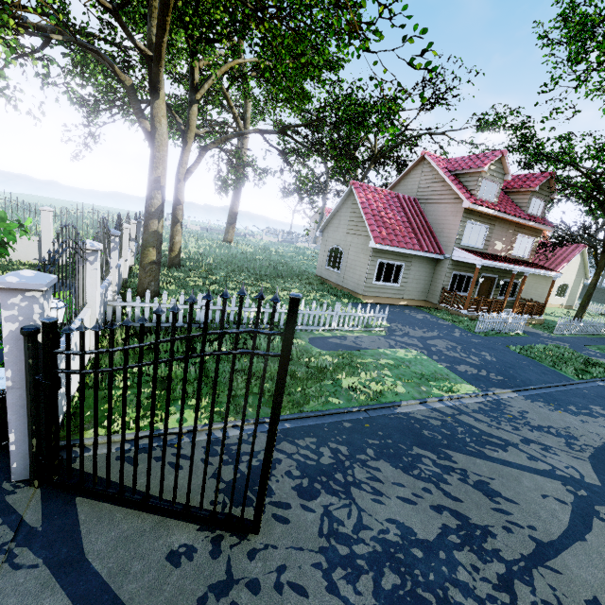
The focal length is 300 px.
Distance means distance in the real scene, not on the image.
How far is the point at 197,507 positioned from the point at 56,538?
1412mm

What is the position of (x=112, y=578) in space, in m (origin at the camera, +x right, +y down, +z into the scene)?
(-1.86, 2.69, 2.96)

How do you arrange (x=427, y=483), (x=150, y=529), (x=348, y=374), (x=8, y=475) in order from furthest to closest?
(x=348, y=374) → (x=427, y=483) → (x=8, y=475) → (x=150, y=529)

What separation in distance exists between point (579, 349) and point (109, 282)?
21.1 m

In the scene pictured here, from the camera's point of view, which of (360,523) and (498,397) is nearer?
(360,523)

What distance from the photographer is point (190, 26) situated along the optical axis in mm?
11070

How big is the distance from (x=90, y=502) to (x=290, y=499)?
247 centimetres

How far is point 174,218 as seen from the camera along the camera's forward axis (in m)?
14.8

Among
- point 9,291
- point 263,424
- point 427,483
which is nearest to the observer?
point 9,291

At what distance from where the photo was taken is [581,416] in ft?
27.0

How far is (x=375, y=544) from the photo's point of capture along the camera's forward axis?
3734 millimetres

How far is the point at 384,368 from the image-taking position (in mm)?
8961

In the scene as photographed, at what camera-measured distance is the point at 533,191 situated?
62.8 feet

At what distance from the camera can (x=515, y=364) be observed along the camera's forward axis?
11.4m

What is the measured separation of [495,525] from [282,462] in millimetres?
3180

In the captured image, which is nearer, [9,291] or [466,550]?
[9,291]

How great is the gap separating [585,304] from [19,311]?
29640mm

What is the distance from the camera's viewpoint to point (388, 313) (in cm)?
1538

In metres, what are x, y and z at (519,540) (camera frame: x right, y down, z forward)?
(2.97, 3.25, 4.14)

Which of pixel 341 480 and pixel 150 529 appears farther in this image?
pixel 341 480

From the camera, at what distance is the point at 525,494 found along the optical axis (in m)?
5.00

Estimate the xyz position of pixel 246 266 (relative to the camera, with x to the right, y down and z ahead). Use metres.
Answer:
(-3.96, -2.56, 21.31)

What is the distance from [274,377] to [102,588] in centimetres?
464
